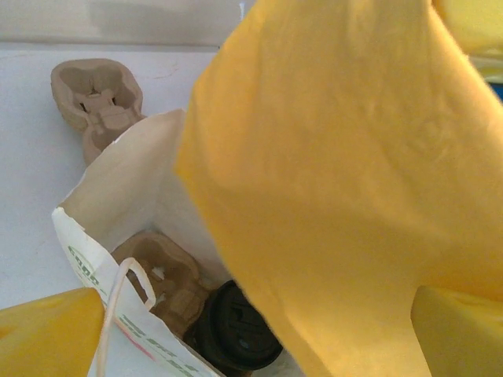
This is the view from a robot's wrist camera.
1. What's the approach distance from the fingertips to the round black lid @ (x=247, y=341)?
5.0in.
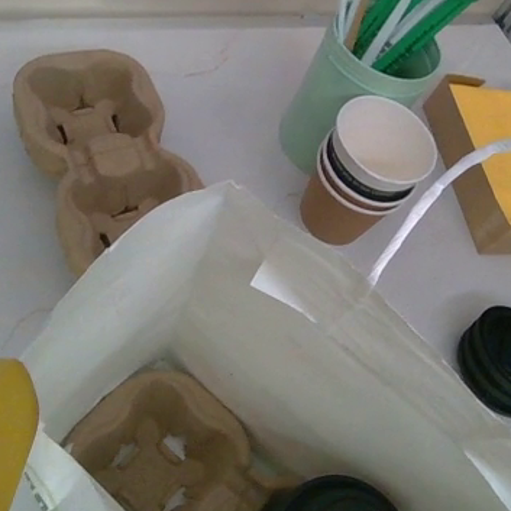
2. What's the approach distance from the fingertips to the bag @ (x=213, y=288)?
6.8in.
